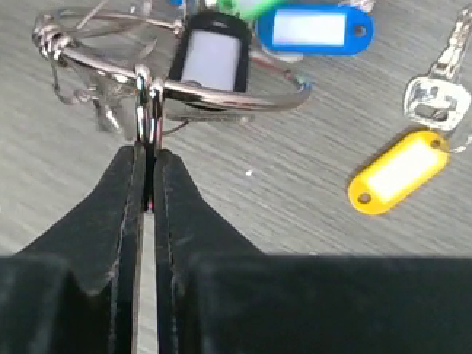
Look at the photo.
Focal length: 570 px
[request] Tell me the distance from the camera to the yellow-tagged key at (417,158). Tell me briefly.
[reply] The camera is 247 mm from the yellow-tagged key at (417,158).
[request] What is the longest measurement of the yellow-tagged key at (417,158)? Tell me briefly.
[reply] It measures roughly 48 mm.
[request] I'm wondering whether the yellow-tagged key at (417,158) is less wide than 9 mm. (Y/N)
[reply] N
